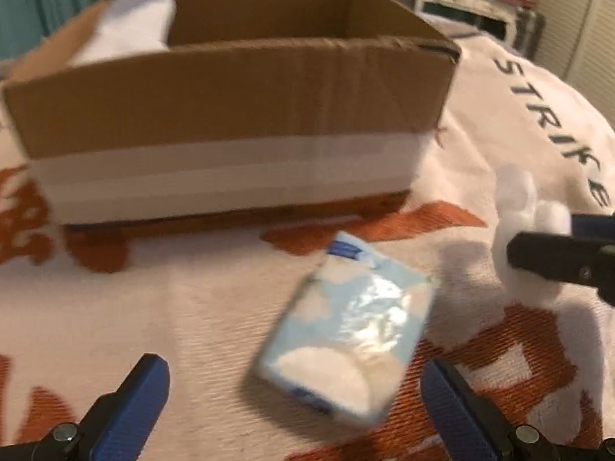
[request] If the photo were a map with north at the top, would the white wad be south of the blue tissue pack?
[reply] no
[request] If you crop this photo a little at a time from the top edge, which of the white wad or the blue tissue pack gets cut off first?
[reply] the white wad
[request] If every pixel's y were replaced by height minus y, which side would the white wad land on, left or right?
[reply] right
[request] Coming at the white wad from the side opposite the blue tissue pack: is that the right or left in the camera image?
[reply] right
